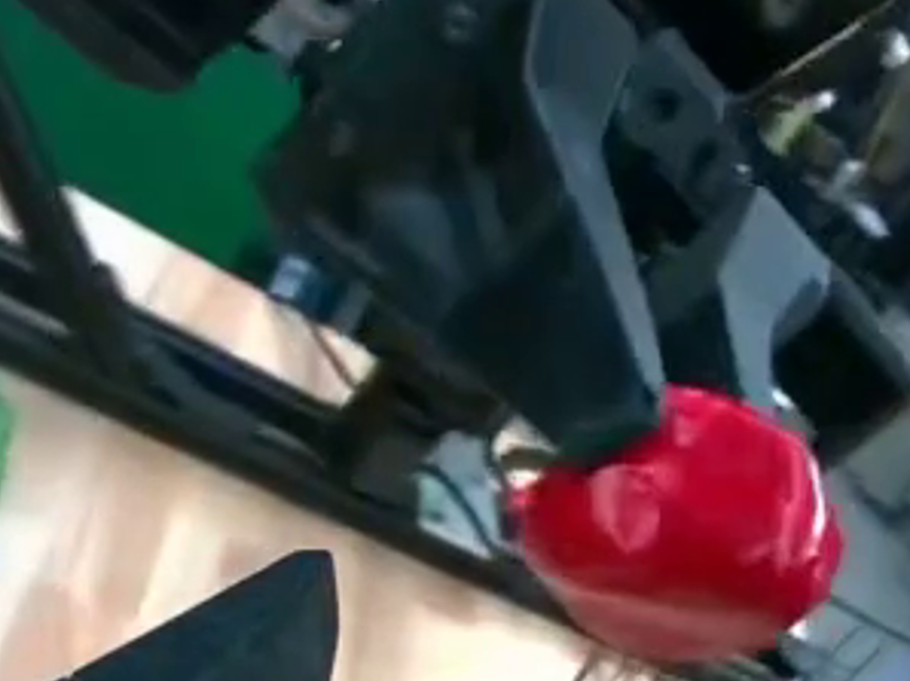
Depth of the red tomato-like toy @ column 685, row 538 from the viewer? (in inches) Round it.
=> 4 in
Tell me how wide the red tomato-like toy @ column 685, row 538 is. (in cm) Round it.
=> 3 cm
